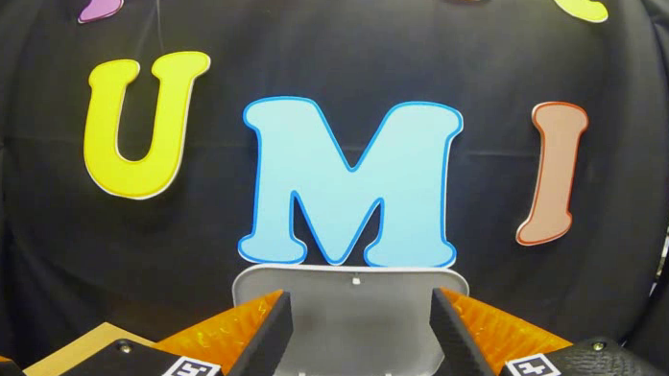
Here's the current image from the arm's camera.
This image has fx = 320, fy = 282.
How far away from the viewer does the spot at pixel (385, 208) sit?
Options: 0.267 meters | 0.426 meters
0.426 meters
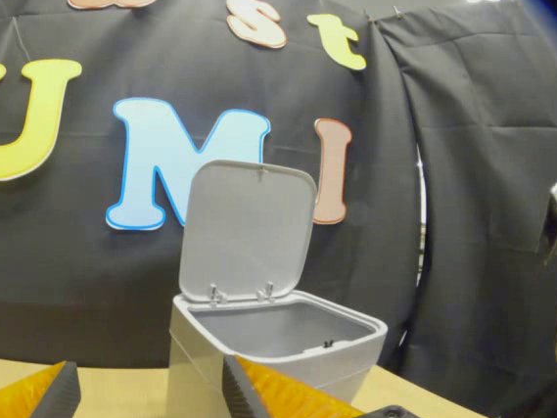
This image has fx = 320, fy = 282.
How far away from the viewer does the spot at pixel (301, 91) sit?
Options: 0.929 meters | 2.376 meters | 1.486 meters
0.929 meters
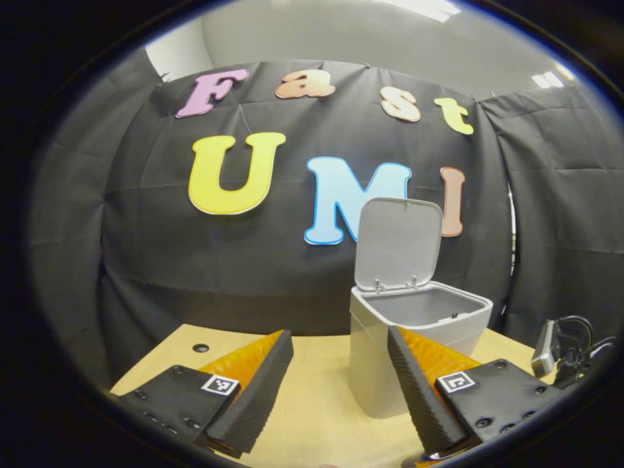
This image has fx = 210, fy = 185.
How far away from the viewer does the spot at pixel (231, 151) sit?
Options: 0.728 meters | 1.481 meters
0.728 meters
